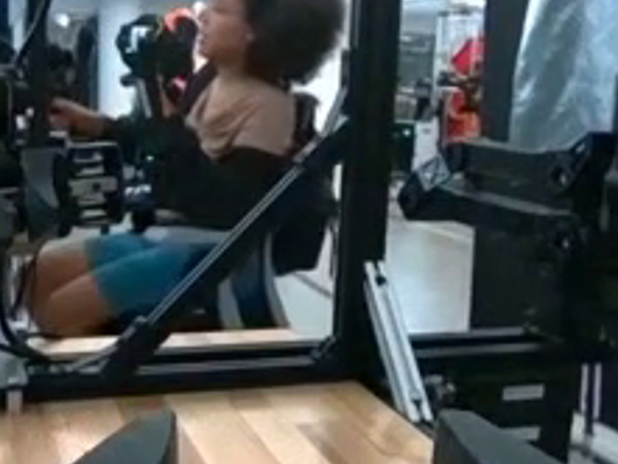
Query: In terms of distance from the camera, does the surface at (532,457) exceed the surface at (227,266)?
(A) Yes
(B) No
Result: B
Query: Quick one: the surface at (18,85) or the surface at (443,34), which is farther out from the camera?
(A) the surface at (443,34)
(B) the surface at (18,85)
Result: A
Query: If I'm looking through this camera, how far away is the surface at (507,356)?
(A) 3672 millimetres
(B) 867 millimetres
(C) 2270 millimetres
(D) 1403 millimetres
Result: B
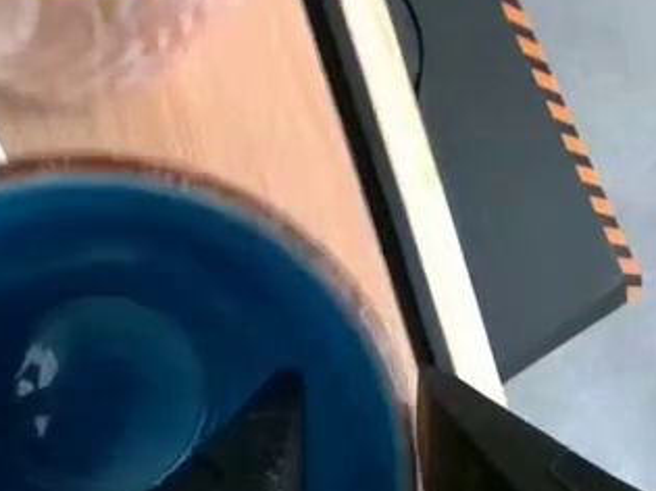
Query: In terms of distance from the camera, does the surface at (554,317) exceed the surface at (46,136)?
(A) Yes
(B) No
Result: A
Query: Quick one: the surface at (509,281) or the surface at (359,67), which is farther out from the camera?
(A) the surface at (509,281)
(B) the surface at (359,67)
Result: A
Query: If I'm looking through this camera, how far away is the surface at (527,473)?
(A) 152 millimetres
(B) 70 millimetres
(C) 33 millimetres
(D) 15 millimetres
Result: B
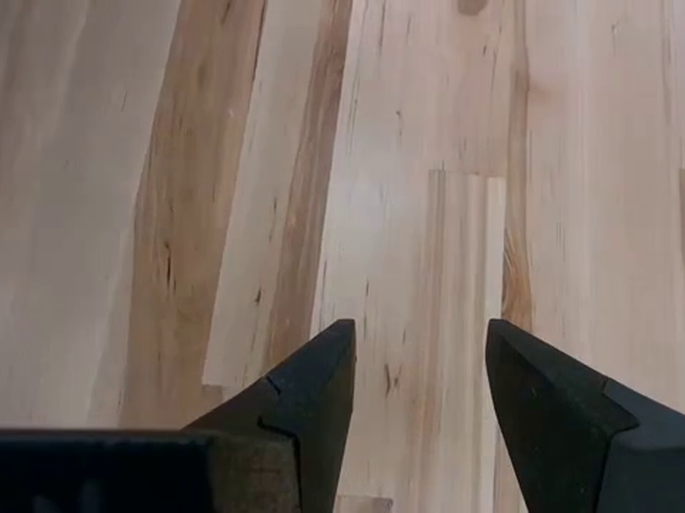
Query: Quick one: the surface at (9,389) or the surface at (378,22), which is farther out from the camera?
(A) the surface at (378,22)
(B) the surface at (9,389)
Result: A
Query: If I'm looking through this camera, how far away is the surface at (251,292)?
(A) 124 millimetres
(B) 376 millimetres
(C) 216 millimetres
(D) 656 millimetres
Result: C
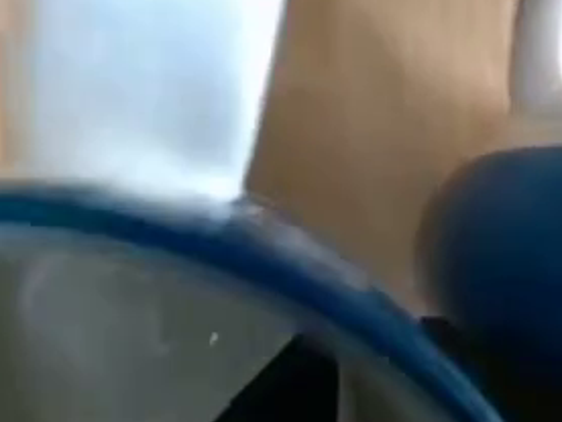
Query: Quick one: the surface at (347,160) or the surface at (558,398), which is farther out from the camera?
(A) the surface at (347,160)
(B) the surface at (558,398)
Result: A
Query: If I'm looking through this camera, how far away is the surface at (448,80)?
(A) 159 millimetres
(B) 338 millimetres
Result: A
